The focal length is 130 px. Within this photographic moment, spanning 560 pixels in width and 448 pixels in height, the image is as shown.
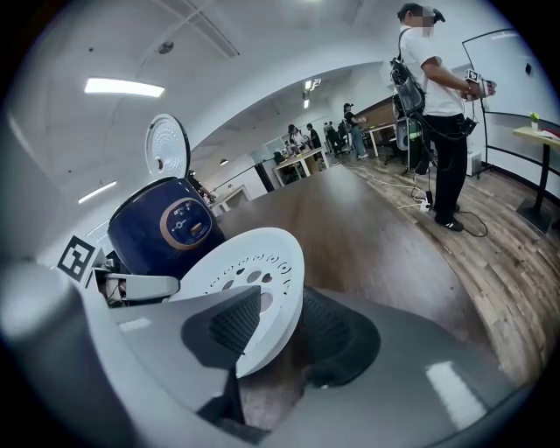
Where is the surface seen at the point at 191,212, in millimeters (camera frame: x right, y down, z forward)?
(-205, -23, 262)

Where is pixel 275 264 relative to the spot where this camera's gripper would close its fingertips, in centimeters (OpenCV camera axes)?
(-0.2, -0.3, 4.6)

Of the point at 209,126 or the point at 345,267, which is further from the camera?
the point at 209,126

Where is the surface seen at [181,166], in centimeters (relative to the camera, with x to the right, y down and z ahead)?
(-32.4, -17.9, 34.4)

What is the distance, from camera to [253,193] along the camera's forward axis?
9.712ft

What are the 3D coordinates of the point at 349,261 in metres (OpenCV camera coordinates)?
(0.078, 0.045, 0.143)

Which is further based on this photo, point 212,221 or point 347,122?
point 347,122

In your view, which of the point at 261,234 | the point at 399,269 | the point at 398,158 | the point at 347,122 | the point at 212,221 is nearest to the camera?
the point at 399,269

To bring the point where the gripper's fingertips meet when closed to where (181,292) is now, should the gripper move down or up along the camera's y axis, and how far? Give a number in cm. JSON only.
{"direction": "down", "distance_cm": 5.8}

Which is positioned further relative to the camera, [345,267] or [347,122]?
[347,122]

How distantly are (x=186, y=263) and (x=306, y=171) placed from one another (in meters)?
2.660

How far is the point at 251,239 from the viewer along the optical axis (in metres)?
0.177

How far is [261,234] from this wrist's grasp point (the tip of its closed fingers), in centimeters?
7.4

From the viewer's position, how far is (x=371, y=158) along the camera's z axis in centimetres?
283.8

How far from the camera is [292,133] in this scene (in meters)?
3.002

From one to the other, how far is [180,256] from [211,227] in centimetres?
10.3

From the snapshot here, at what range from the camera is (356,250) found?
0.150 m

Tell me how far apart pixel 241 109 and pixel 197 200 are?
289.7cm

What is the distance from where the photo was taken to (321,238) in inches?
7.88

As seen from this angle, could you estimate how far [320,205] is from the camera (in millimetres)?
290

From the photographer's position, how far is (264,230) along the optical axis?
0.161 meters

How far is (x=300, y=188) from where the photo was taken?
18.38 inches

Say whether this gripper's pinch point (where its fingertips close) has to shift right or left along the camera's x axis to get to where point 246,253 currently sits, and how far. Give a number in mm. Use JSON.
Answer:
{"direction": "left", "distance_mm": 46}

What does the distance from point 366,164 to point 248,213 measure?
3.239m

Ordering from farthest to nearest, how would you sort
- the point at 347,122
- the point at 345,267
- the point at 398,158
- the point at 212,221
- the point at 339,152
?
the point at 339,152 > the point at 347,122 > the point at 398,158 > the point at 212,221 > the point at 345,267

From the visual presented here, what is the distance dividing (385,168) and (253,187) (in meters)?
2.750

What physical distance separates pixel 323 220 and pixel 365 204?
83 millimetres
